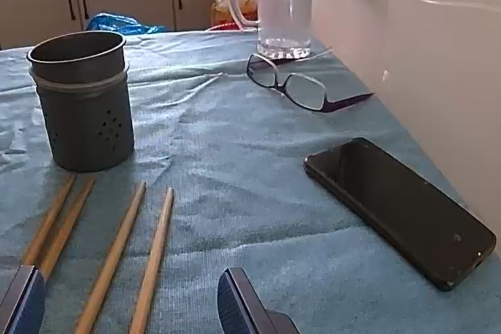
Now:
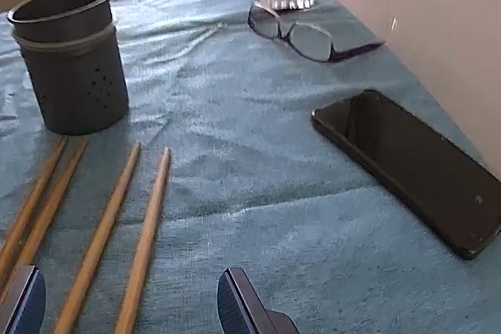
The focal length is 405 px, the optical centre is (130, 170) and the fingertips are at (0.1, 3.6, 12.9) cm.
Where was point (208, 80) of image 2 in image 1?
[208, 126]
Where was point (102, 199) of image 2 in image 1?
[110, 232]
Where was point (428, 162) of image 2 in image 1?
[411, 205]
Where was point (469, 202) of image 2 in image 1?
[448, 240]
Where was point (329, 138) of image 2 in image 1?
[320, 182]
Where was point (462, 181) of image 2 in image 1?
[443, 221]
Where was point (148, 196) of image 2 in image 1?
[153, 231]
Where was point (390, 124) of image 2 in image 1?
[377, 170]
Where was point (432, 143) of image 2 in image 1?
[416, 186]
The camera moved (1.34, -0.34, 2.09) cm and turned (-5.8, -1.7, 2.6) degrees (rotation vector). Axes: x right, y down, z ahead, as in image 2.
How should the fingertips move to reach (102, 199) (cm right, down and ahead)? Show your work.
Match in image 1: (110, 232)
Lens distortion: small
Corrected for the turn = (110, 232) rotated by (5.8, 1.7, -2.6) degrees = (124, 191)
Shift in x = 124 - 102 = 22 px
Pixels from centre = 124 - 130 = -6 px
Depth = (focal length * move right - pixels from centre * move ahead) / shift = (405 * 1.34 - (-6) * 2.09) / 22 = (542.7 - (-12.54)) / 22 = 555.24 / 22 = 25.2 cm
Right of the camera = (x - centre x) * depth / focal length = (102 - 130) * 25.2 / 405 = -1.7 cm
Down from the camera = (y - centre y) * depth / focal length = (199 - 170) * 25.2 / 405 = 1.8 cm
From the fingertips = (right, down, depth) - fingertips = (-1.7, 1.8, 25.2) - (0.1, 3.6, 12.9) = (-1.8, -1.8, 12.3) cm
Between the fingers? no
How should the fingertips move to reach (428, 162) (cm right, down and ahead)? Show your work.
Match in image 1: (411, 205)
Lens distortion: too large to triangulate
Depth by eye ≈ 21.6 cm
Right of the camera ≈ 19.9 cm
Down from the camera ≈ -0.5 cm
From the fingertips = (right, down, depth) - fingertips = (19.9, -0.5, 21.6) - (0.1, 3.6, 12.9) = (19.8, -4.1, 8.7) cm
Between the fingers? no
